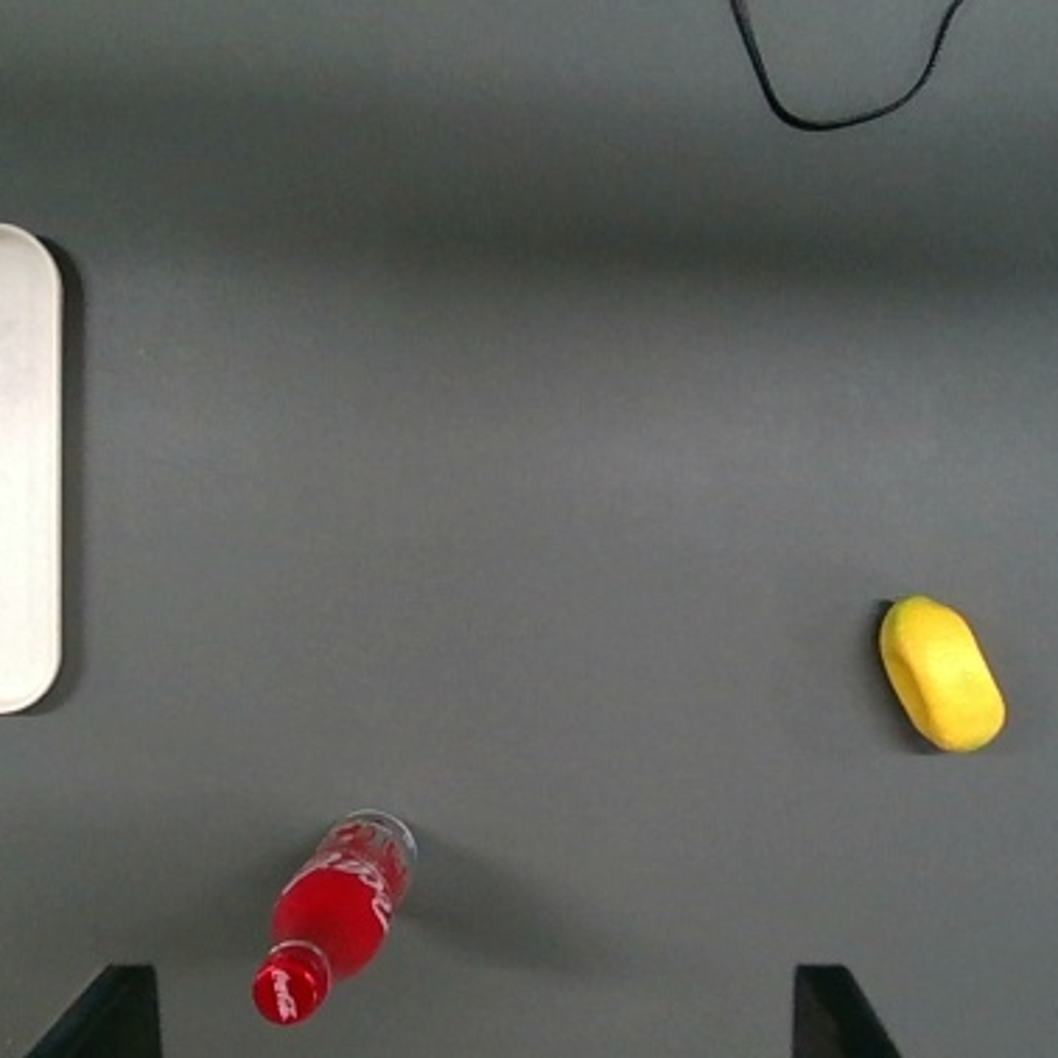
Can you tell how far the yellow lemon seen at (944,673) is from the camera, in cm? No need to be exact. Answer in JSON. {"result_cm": 54}
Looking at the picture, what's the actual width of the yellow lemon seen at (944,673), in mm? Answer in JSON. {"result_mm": 51}
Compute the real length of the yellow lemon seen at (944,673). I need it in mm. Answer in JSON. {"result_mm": 84}
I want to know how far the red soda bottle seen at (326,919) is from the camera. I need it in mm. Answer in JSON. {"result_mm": 474}
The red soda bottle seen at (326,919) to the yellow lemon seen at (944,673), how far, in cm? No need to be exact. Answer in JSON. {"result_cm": 32}
